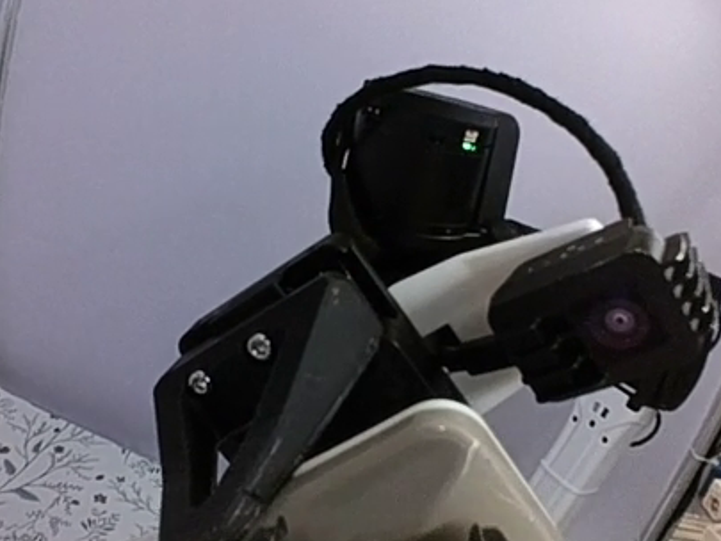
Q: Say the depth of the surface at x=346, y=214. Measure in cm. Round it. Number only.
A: 23
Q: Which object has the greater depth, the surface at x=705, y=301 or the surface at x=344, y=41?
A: surface at x=344, y=41
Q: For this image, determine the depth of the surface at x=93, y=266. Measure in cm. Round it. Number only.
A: 75
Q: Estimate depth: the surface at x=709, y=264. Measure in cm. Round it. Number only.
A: 61
